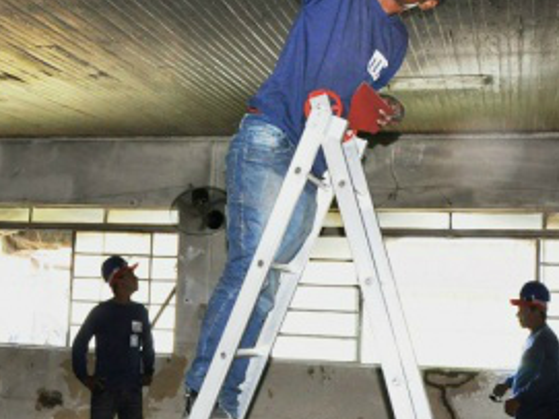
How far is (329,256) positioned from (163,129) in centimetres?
171

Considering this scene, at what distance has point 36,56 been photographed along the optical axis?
5.53 metres

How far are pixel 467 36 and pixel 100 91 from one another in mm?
2659

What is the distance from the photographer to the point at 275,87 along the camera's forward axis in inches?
99.7

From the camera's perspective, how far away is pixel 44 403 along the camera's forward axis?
791cm

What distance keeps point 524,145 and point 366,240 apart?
5.53m

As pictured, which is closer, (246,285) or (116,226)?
(246,285)

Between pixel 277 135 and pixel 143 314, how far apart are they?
16.2 feet

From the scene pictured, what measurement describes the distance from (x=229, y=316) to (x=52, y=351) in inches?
241

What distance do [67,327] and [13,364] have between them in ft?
1.79

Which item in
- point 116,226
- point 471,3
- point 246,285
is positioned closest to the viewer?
point 246,285

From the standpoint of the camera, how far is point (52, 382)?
25.9 feet

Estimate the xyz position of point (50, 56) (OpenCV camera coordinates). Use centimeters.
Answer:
(-136, -91, 552)

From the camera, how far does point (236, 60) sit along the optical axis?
5563mm

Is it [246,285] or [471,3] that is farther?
[471,3]

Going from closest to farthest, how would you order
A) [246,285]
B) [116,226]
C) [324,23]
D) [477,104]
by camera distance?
[246,285] < [324,23] < [477,104] < [116,226]

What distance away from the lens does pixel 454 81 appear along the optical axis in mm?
5923

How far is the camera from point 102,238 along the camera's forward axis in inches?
320

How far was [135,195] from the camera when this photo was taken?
8027mm

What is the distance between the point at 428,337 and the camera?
7.41 m

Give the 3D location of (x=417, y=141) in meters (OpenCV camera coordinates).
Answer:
(1.10, -0.55, 7.58)

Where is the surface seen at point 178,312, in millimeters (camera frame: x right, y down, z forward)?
(-840, 853, 7824)

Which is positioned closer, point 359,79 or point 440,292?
point 359,79
